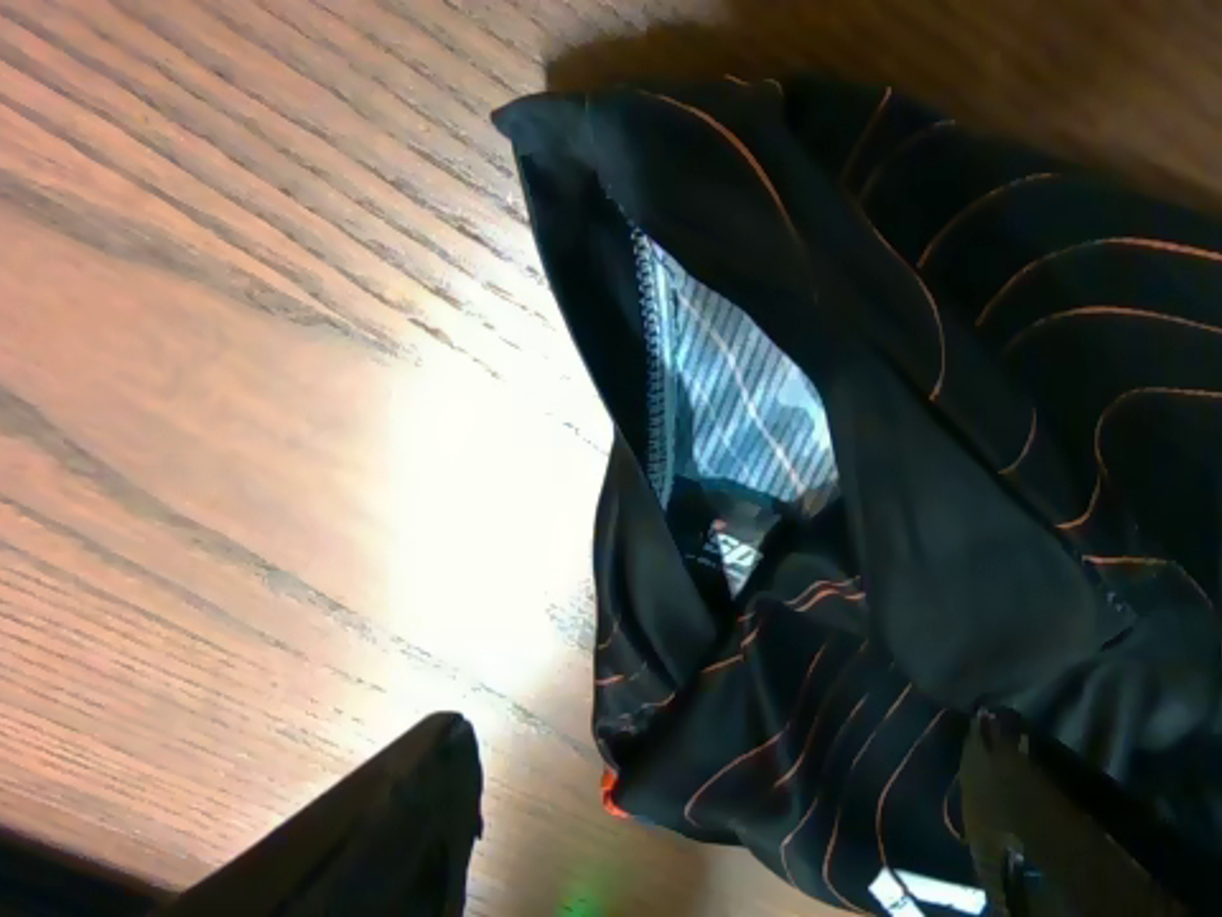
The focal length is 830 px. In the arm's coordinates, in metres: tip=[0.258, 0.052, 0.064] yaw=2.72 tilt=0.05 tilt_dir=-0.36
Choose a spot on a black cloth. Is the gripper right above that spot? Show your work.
Black cloth: at (1220, 602)
Going straight down, the gripper lands at: (734, 470)
Error right in the image ≈ 0.095 m
Error up in the image ≈ -0.022 m
Image right, in the arm's axes = (cos(yaw), sin(yaw)) = (cos(2.72), sin(2.72)) = (-0.912, 0.409)
Image up, in the arm's axes = (-sin(yaw), cos(yaw)) = (-0.409, -0.912)
Move = error right × image right + error up × image up = 0.095 × (-0.912, 0.409) + (-0.022) × (-0.409, -0.912) = (-0.078, 0.059) m
New position = tip + move = (0.258, 0.052) + (-0.078, 0.059) = (0.180, 0.111) m
Length of the move = √((-0.078)² + 0.059²) = 0.098 m
Lined up (within 0.02 m)? 0.098 ≥ 0.02, so no
